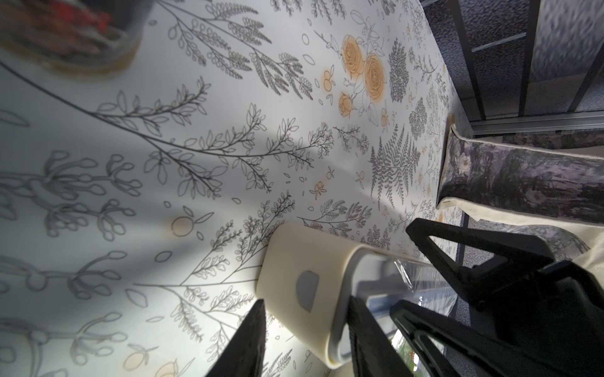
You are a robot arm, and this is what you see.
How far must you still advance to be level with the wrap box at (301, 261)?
0.8 inches
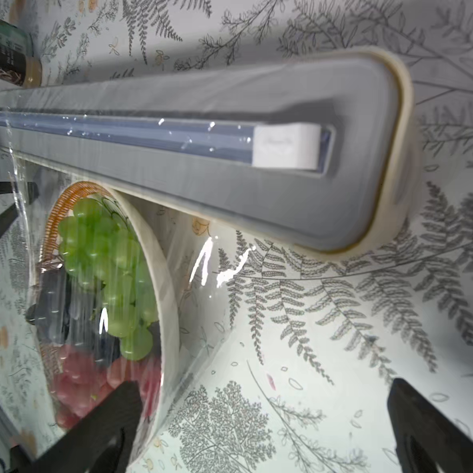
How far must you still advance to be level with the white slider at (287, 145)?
0.7 inches
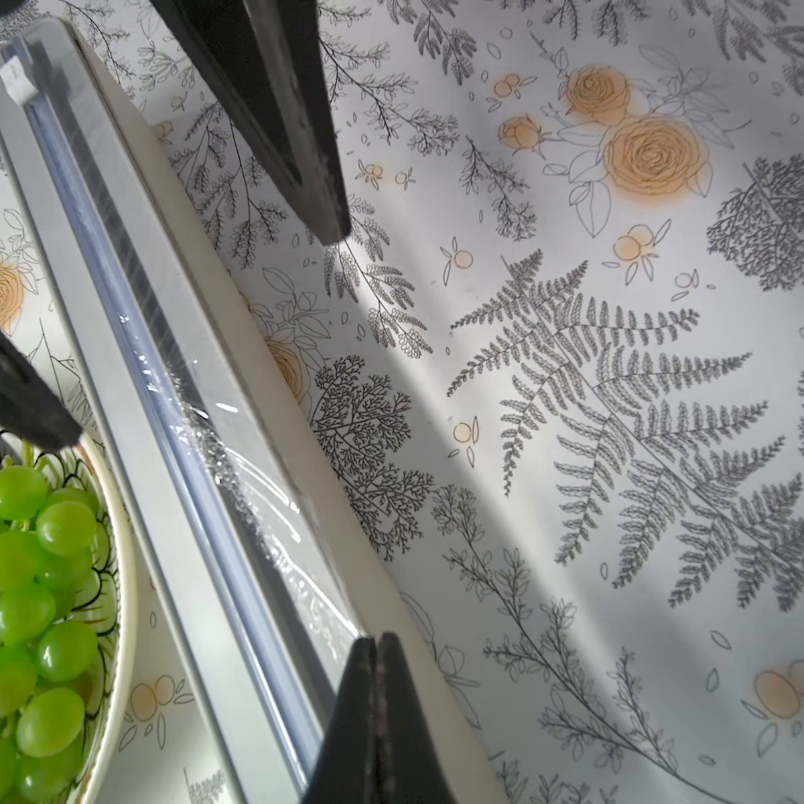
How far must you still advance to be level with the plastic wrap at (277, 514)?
1.6 inches
